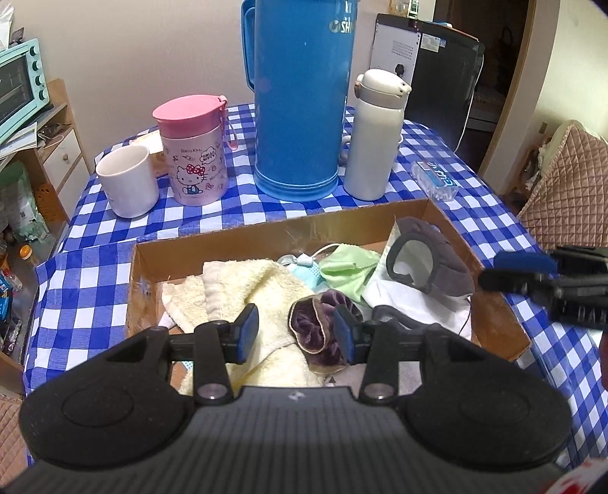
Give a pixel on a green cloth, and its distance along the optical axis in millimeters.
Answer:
(350, 266), 260 millimeters

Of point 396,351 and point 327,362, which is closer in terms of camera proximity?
point 396,351

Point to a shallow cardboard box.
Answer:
[266, 232]

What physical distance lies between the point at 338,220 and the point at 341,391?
0.820 ft

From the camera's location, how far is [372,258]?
27.6 centimetres

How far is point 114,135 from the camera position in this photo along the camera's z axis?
92.3cm

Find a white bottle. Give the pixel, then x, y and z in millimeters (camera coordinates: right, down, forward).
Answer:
(374,141), at (103, -131, 346)

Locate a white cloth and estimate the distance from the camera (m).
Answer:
[399, 300], 0.234 m

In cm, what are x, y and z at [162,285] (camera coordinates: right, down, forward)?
(-14.0, 4.7, 27.3)

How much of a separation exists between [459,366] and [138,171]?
0.38m

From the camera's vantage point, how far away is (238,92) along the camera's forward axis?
0.95 meters

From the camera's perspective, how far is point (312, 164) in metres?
0.37

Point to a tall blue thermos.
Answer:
(304, 95)

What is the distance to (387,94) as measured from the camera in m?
0.30

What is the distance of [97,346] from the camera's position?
22.9 cm

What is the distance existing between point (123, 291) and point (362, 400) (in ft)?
1.01

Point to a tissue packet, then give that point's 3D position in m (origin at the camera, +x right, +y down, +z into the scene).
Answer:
(435, 179), at (0.231, -0.102, 0.422)

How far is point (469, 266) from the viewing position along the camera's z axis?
0.26 meters

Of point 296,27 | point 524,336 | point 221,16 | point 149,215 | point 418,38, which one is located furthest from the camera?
point 221,16

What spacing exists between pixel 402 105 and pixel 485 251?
0.24m

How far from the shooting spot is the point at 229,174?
1.441 feet

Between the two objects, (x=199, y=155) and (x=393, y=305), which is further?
(x=199, y=155)

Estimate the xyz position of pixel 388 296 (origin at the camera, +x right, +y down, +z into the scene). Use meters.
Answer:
(0.081, 0.048, 0.235)
